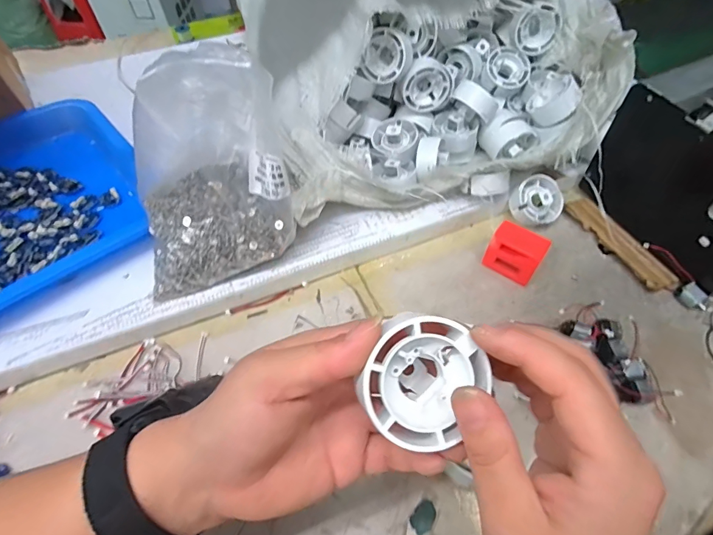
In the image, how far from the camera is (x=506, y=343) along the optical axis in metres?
0.15

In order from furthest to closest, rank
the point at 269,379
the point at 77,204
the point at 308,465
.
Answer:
the point at 77,204
the point at 308,465
the point at 269,379

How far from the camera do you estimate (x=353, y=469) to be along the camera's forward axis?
195mm

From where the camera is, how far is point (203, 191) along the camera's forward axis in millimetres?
404

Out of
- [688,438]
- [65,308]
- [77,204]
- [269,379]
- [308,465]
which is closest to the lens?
[269,379]

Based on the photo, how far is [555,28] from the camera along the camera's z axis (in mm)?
491

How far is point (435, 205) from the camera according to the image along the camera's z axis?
0.48m

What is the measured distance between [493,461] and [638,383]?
0.28m

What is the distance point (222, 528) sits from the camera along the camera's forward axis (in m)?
0.31

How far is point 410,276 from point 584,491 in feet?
1.05

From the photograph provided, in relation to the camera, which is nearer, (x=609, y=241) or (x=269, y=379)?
(x=269, y=379)

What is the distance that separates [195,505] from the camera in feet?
0.59

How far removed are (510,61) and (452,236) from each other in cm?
23.6

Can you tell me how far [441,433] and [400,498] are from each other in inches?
7.43

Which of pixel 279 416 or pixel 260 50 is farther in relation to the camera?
pixel 260 50

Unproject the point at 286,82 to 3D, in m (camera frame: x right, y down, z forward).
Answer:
(-0.079, -0.209, 0.465)

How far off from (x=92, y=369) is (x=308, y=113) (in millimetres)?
343

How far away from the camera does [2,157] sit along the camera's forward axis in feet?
1.84

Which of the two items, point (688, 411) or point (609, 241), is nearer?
point (688, 411)

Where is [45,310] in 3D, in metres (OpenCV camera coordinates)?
(-0.312, 0.043, 0.413)

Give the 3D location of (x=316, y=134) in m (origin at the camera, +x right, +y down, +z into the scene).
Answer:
(-0.043, -0.144, 0.445)

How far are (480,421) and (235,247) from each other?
0.30 meters

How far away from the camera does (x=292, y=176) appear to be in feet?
1.51
